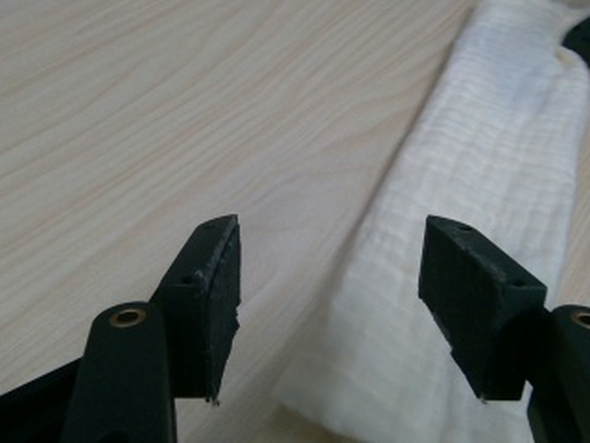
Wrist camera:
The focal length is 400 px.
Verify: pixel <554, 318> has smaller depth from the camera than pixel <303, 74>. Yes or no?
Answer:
yes
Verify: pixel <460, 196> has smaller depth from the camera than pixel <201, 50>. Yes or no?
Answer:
yes
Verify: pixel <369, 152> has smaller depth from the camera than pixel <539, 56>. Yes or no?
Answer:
yes
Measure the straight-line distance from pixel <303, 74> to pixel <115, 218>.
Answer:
13.0 centimetres
